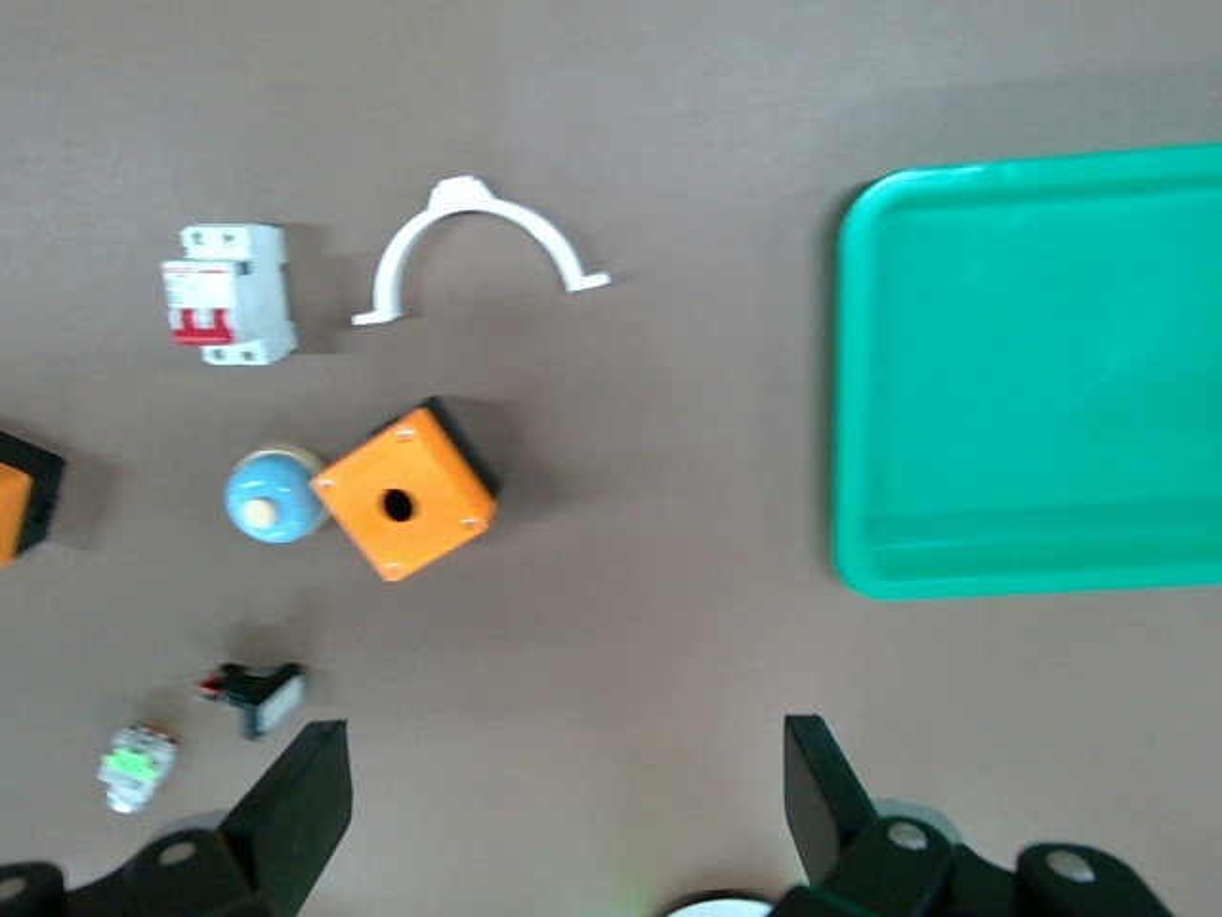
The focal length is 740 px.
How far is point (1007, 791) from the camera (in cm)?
56.9
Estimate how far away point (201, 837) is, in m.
0.11
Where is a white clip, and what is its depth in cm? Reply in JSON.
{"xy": [455, 195], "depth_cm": 41.7}
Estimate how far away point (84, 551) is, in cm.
52.2
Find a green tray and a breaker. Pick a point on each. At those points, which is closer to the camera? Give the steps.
Green tray: at (1028, 335), depth ≈ 44.8 cm
Breaker: at (226, 291), depth ≈ 39.9 cm
Compare the depths: 39.9 < 44.8
Closer: breaker
